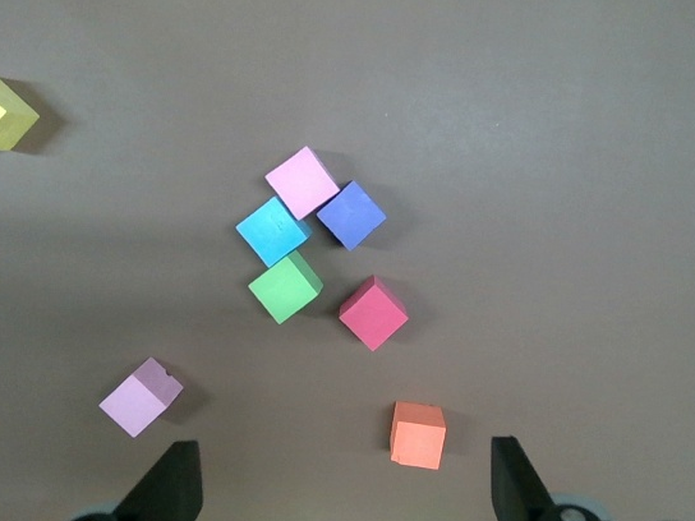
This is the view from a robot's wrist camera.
To get to the spot where the blue block located at 270,230 is, the pink block located at 302,180 should go, by the camera's axes, 1.5 in left, 2.2 in down and 0.4 in forward.
From the camera's view, the hand is located, with respect to the green block located at 290,282, on the right.
